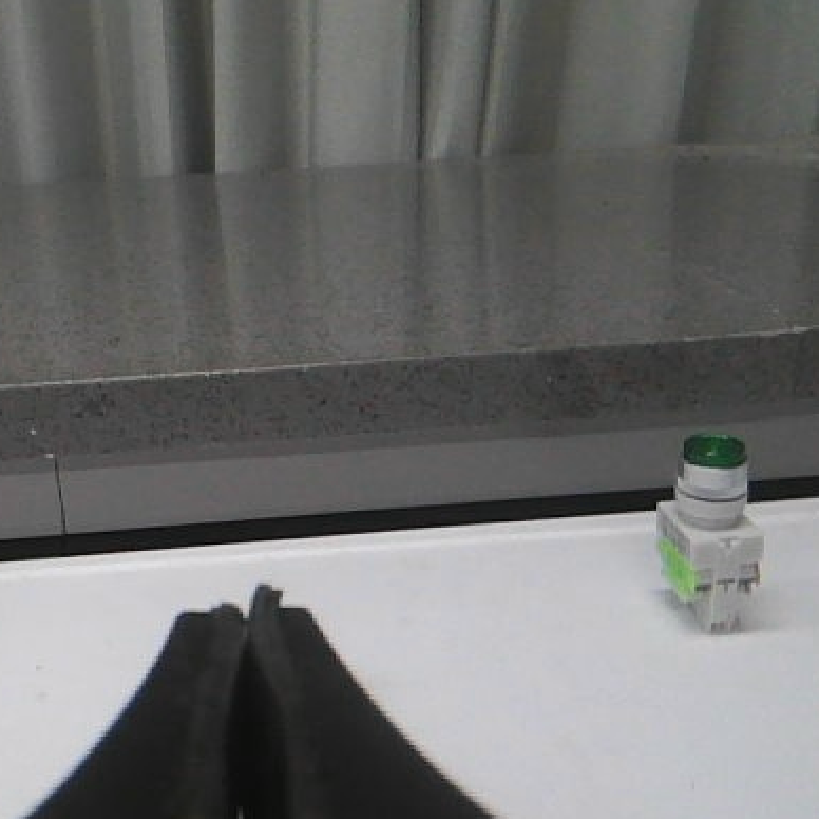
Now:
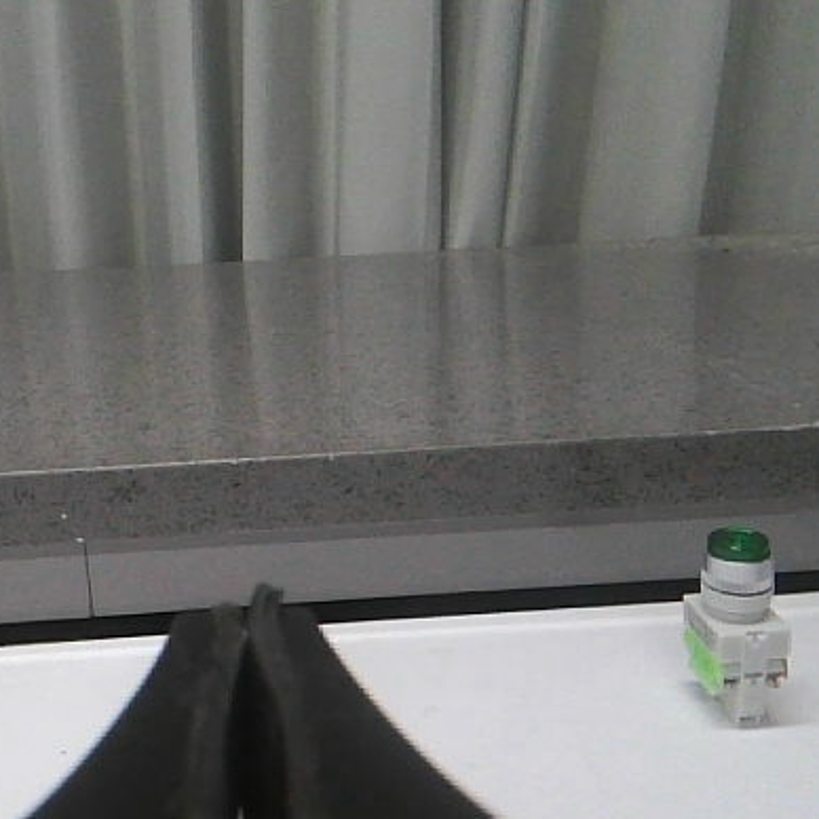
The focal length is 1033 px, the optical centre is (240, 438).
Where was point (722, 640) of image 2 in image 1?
[695, 547]
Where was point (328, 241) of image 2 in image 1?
[302, 153]
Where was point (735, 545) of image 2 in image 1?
[710, 451]
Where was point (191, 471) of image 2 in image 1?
[161, 385]
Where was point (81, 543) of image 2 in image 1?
[51, 459]
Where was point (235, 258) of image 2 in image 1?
[207, 170]
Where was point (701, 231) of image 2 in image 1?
[680, 139]
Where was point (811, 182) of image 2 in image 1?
[794, 91]
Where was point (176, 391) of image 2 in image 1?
[147, 305]
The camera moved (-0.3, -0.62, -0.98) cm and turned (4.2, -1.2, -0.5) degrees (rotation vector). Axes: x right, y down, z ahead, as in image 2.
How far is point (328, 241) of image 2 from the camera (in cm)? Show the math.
Same point in image 1: (302, 153)
Lens distortion: small
Without the rotation = (302, 153) rotated by (-4.2, 1.2, 0.5) degrees = (325, 233)
Shift in y = 233 - 241 = -8 px, too small to triangulate
Estimated depth ≈ 116.1 cm
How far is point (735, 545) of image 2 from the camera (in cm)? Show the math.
Same point in image 1: (710, 451)
Lens distortion: small
Without the rotation = (710, 451) rotated by (-4.2, 1.2, 0.5) degrees = (738, 532)
Shift in y = 532 - 545 = -13 px
Pixels from centre = 532 - 438 = 94 px
Depth = (focal length * move down - pixels from centre * move ahead) / shift = (1033 * (-0.62) - 94 * (-0.98)) / (-13) = (-640.46 - (-92.12)) / (-13) = -548.34 / (-13) = 42.2 cm
